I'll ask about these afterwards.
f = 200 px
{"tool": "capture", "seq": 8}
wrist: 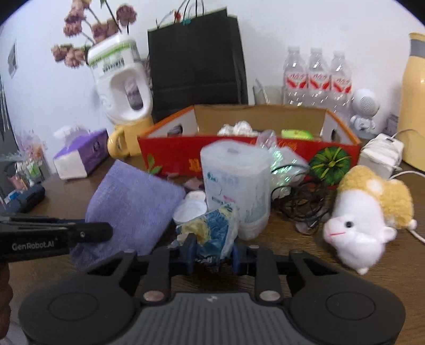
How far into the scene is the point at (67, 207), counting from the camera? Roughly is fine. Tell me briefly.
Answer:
It's about 280 mm away.
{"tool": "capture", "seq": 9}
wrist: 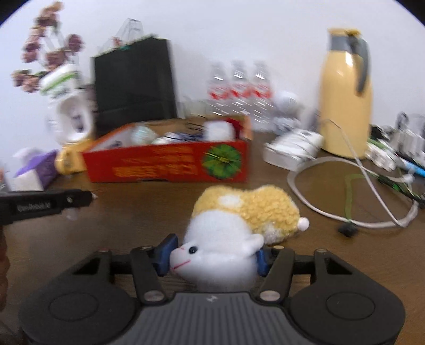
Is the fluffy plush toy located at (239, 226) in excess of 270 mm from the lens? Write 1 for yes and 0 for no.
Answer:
0
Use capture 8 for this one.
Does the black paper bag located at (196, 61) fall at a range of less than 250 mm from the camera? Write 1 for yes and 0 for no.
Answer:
0
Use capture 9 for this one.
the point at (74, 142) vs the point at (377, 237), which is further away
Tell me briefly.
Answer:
The point at (74, 142) is the farther one.
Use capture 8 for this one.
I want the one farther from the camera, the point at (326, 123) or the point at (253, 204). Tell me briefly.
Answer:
I think the point at (326, 123).
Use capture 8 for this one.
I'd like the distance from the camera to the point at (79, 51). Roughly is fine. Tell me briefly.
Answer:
381 mm or so.
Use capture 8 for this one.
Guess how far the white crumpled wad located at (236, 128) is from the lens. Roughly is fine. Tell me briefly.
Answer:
Approximately 406 mm.
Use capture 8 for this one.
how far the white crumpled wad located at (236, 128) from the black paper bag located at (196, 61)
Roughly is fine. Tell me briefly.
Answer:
My estimate is 214 mm.
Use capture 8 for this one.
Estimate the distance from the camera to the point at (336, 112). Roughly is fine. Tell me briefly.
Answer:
It's 424 mm away.
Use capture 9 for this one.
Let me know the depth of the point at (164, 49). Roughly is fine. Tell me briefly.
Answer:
I'd estimate 450 mm.
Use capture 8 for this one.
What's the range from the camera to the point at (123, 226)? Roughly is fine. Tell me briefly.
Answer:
About 179 mm.
